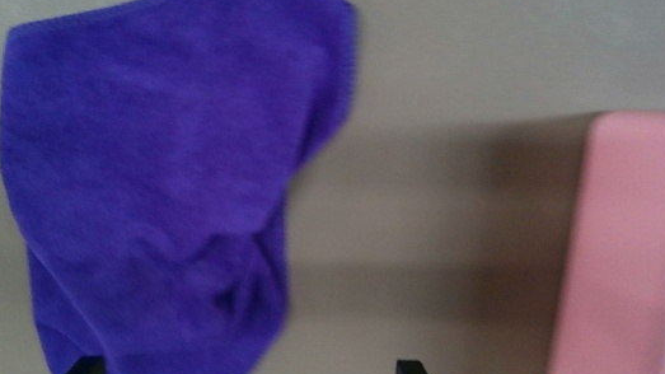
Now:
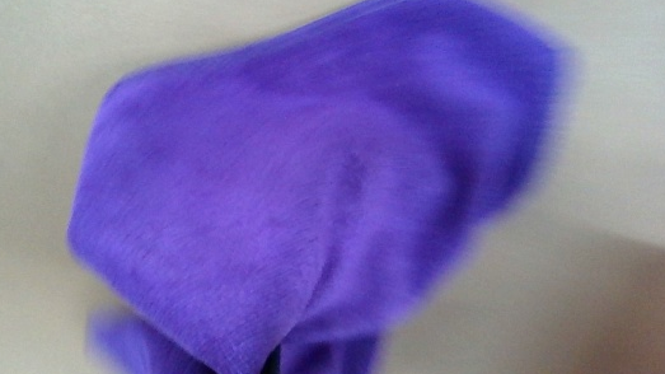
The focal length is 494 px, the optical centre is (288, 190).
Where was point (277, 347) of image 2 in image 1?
on the gripper
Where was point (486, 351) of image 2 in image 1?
[391, 247]
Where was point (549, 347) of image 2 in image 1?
[442, 231]
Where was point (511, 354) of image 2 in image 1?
[413, 244]
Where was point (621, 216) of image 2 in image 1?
[457, 106]
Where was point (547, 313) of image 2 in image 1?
[429, 202]
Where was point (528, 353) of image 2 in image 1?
[426, 240]
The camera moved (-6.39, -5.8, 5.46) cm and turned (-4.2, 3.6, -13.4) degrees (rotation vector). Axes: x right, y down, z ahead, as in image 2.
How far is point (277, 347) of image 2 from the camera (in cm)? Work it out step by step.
Same point in image 1: it moves with the camera, so can't triangulate
Depth by eye: about 15.1 cm
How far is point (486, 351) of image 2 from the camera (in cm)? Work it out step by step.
Same point in image 1: (391, 247)
Lens distortion: small
Corrected for the turn = (391, 247) rotated by (4.2, -3.6, 13.4) degrees = (347, 229)
Shift in x = 347 - 486 = -139 px
Pixels from centre = 347 - 288 = 59 px
Depth = (focal length * move right - pixels from centre * move ahead) / shift = (494 * (-6.39) - 59 * 5.46) / (-139) = (-3156.66 - 322.14) / (-139) = -3478.8 / (-139) = 25.0 cm
